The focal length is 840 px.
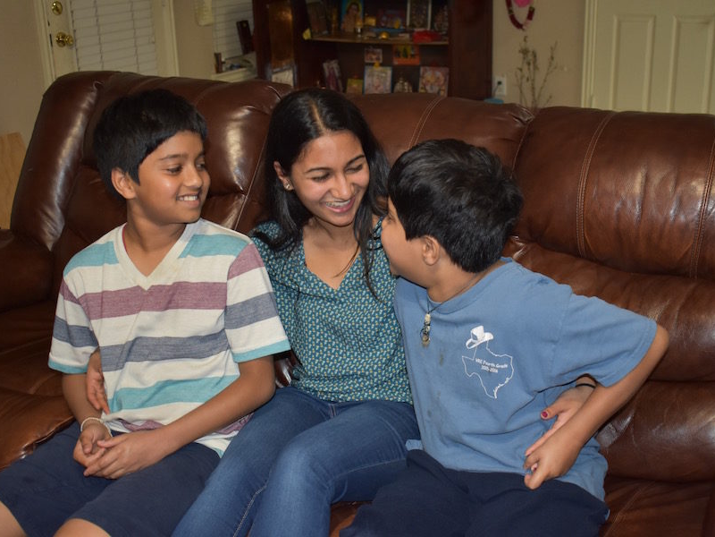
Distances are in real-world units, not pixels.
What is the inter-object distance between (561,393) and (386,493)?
0.39m

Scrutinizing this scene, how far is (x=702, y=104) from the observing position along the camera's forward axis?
3.99m

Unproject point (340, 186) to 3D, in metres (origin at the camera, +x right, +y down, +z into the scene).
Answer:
(-0.03, -0.17, 1.73)

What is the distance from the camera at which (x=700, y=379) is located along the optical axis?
1.75 m

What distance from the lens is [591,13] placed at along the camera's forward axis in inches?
165

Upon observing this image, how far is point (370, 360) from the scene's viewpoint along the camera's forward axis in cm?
181

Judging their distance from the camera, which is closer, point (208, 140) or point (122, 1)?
point (208, 140)

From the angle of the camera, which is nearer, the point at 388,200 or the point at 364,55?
the point at 388,200

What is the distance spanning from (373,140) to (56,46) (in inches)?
119

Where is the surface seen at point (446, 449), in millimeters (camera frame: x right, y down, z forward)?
(171, 349, 1615)

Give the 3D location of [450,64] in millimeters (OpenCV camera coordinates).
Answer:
(485, -1067, 4399)

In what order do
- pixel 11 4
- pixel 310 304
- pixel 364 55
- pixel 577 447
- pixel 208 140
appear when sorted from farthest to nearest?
pixel 364 55, pixel 11 4, pixel 208 140, pixel 310 304, pixel 577 447

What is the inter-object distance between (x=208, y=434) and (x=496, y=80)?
341 centimetres

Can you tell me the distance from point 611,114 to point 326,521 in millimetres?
1115

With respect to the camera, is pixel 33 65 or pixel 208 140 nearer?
pixel 208 140

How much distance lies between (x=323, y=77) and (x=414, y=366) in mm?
3738

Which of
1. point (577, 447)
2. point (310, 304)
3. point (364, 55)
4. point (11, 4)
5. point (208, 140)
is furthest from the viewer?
point (364, 55)

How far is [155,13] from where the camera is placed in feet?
16.0

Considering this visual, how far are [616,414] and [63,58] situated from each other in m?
3.56

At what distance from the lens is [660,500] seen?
167 cm

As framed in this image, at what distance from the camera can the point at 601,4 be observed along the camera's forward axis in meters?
4.17

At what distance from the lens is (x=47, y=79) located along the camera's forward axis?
4291 millimetres

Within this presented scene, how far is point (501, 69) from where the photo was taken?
4.63 meters
